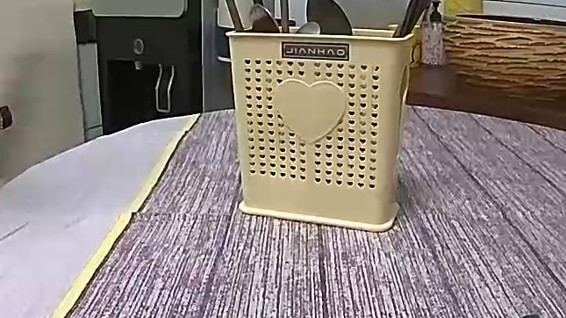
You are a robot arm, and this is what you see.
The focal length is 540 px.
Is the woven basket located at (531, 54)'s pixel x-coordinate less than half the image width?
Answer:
no
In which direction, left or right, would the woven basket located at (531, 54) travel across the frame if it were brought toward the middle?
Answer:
left
